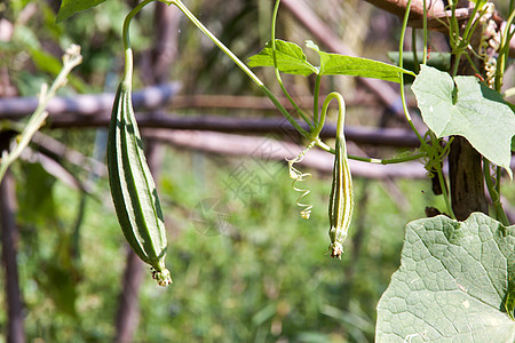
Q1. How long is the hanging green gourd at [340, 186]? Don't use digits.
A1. Thirteen centimetres

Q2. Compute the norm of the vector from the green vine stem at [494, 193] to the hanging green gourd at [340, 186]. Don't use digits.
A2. Nineteen centimetres

